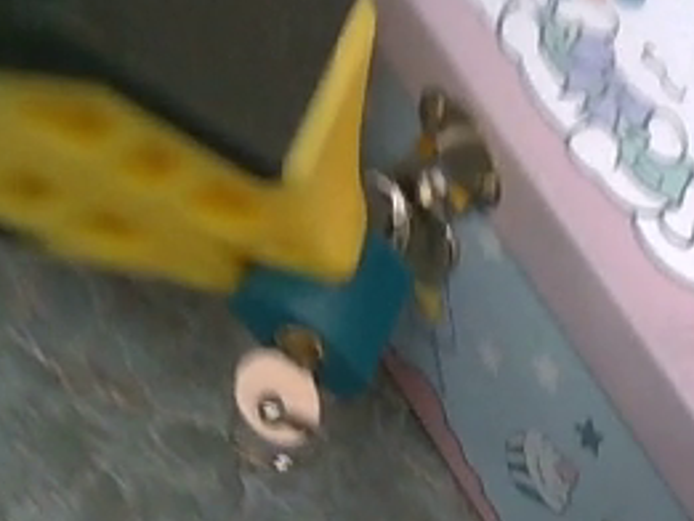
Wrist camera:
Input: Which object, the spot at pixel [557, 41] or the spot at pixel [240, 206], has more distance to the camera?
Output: spot at pixel [557, 41]
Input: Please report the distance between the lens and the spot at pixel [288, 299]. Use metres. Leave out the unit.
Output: 0.155
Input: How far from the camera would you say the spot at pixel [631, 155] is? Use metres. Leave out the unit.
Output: 0.169
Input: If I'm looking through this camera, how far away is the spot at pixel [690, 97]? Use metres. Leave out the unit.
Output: 0.182
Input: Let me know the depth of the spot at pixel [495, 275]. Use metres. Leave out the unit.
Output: 0.175
